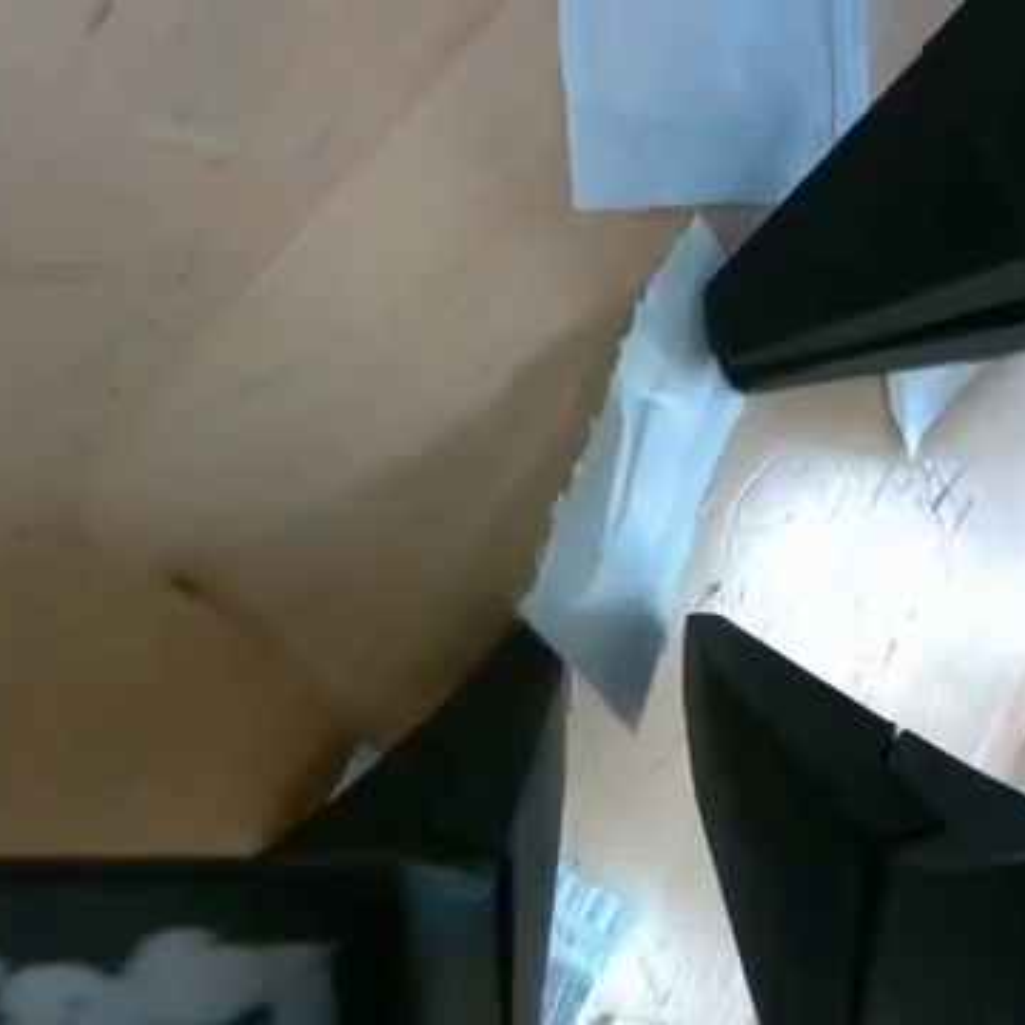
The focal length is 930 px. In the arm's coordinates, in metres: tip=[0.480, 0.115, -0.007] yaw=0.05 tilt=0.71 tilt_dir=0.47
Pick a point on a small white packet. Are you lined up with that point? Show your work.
Small white packet: at (624, 516)
Spot straight below the gripper: (615, 658)
Error right in the image ≈ 0.001 m
Error up in the image ≈ 0.018 m
Image right, in the arm's axes = (cos(yaw), sin(yaw)) = (cos(0.05), sin(0.05)) = (0.999, 0.050)
Image up, in the arm's axes = (-sin(yaw), cos(yaw)) = (-0.050, 0.999)
Move = error right · image right + error up · image up = 0.001 · (0.999, 0.050) + 0.018 · (-0.050, 0.999) = (0.000, 0.018) m
New position = tip + move = (0.480, 0.115) + (0.000, 0.018) = (0.480, 0.133) m
Length of the move = √(0.000² + 0.018²) = 0.018 m
Lined up (within 0.02 m)? 0.018 < 0.02, so yes
